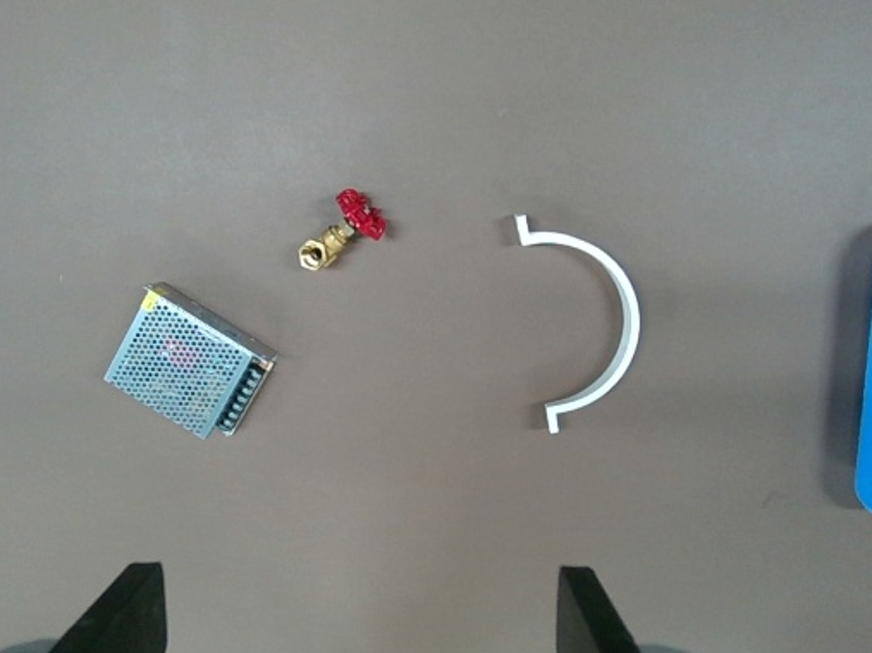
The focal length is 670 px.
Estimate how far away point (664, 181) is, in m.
0.574
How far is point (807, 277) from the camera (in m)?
0.583
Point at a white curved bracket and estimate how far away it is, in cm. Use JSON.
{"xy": [528, 239], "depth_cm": 57.6}
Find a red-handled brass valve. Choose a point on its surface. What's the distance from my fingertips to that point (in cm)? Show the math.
Where the fingertips would meet: pixel (360, 602), depth ≈ 16.4 cm
Red-handled brass valve: pixel (365, 219), depth ≈ 56.1 cm
Forward = object depth - fingertip depth = 56.1 - 16.4 = 39.7 cm
Right of the fingertips ≈ -2.1 cm
Down from the fingertips ≈ -17.3 cm
Distance = sqrt(forward^2 + right^2 + down^2) = sqrt(39.7^2 + (-2.1)^2 + (-17.3)^2) = 43.4 cm
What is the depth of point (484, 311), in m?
0.611
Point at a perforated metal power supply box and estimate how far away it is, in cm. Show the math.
Pixel: (184, 361)
Opposite edges: (130, 329), (251, 401)
Apparent size = sqrt((251 - 130)^2 + (401 - 329)^2) = 141 px
True size ≈ 12.6 cm
Distance = focal length * true size / apparent size = 670 * 12.6 / 141 = 59.9 cm
